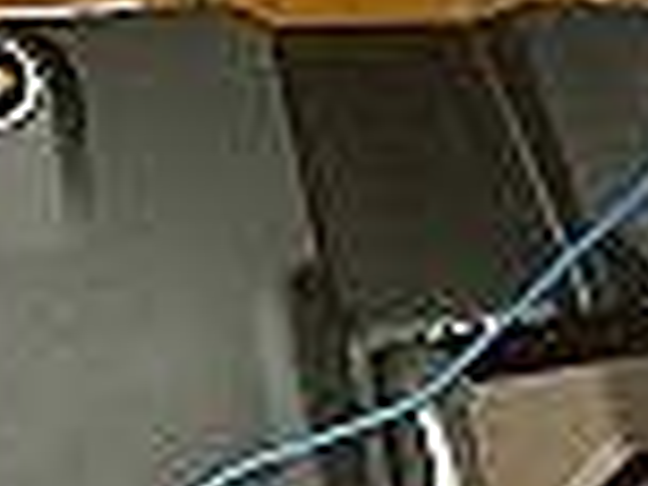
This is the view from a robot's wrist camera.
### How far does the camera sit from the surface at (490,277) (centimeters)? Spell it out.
Fifty-one centimetres.

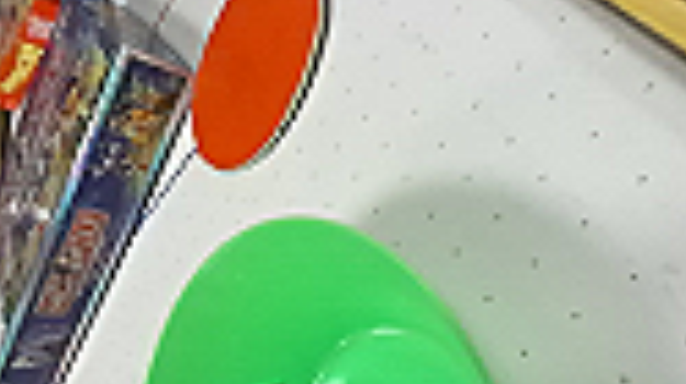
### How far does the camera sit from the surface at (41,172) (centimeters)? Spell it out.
Fifty centimetres.

